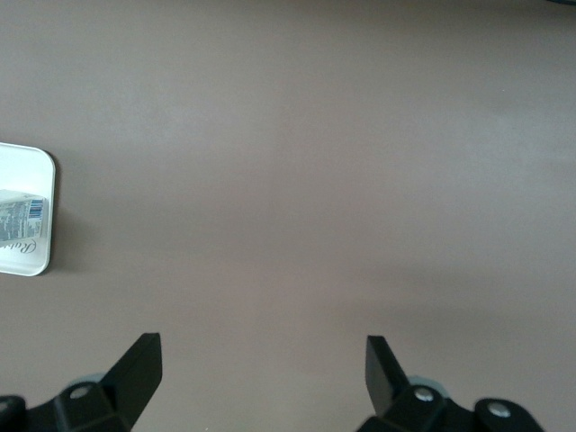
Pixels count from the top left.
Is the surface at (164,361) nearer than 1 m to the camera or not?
Yes
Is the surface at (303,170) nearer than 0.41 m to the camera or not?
No
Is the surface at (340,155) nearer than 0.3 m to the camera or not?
No
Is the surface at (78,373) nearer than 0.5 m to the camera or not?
No
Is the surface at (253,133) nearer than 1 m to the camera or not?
Yes
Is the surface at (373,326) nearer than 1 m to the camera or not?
Yes
